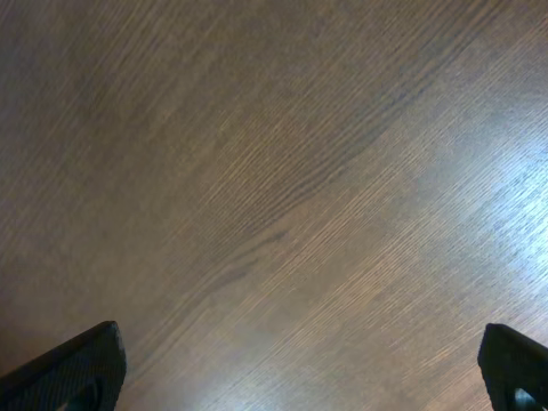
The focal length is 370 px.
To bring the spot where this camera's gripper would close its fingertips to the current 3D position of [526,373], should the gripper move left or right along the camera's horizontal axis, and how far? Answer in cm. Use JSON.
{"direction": "right", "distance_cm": 4.4}

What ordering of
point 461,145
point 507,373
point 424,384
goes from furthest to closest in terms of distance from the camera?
point 424,384 → point 461,145 → point 507,373

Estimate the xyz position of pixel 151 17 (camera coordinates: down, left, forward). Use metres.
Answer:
(-0.142, 0.092, 0.287)

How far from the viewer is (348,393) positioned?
35.6 cm

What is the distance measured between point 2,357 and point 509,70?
53.9 centimetres

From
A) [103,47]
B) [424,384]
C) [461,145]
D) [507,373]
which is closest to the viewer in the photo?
[507,373]

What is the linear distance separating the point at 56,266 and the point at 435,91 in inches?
14.40

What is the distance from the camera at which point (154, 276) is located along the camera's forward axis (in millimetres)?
349

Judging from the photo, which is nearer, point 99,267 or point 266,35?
point 266,35

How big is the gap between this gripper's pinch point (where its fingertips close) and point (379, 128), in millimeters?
223

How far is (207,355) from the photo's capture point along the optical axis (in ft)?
1.201

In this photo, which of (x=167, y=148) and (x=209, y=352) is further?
(x=209, y=352)

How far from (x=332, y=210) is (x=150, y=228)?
161 millimetres

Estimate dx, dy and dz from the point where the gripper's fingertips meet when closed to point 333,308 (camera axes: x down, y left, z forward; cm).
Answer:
(5.9, -4.7, 23.8)

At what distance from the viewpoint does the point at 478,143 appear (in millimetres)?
274

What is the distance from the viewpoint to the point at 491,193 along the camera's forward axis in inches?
11.16

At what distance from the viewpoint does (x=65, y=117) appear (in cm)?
31.9

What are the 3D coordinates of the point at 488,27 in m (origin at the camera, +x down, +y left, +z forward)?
(-0.128, -0.154, 0.252)

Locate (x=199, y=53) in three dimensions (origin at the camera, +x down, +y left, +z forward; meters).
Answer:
(-0.117, 0.057, 0.288)

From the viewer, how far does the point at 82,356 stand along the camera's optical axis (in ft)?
0.263

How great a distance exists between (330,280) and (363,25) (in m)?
0.207

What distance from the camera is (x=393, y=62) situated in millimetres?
268

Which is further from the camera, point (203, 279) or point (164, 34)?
point (203, 279)

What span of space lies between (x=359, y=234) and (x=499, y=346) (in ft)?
0.748

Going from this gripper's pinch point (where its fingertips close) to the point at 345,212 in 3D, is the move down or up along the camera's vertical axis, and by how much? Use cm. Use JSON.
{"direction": "up", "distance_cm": 2.8}

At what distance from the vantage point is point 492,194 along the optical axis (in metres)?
0.283

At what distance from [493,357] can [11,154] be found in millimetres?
383
